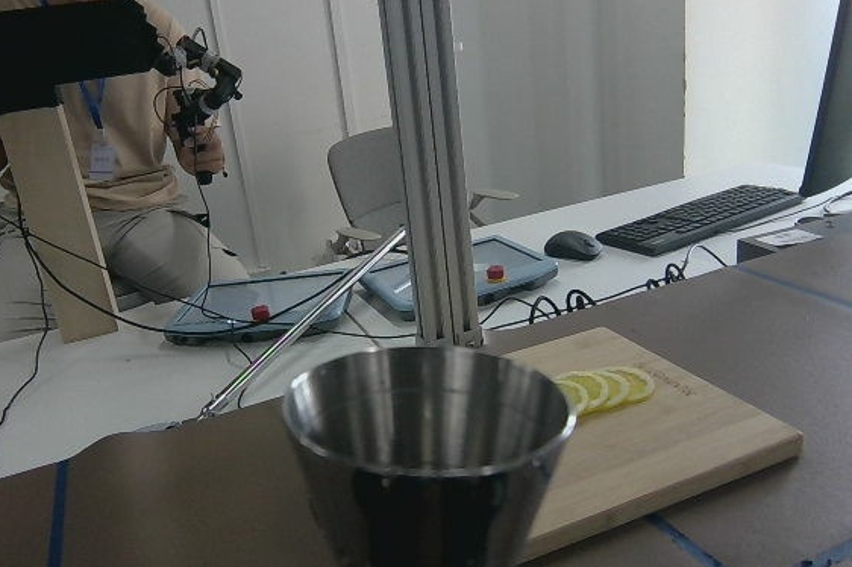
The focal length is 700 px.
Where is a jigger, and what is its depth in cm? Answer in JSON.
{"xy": [413, 504], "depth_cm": 20.1}
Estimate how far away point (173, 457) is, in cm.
63.8
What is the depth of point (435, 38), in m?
0.653
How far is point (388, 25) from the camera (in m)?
0.641
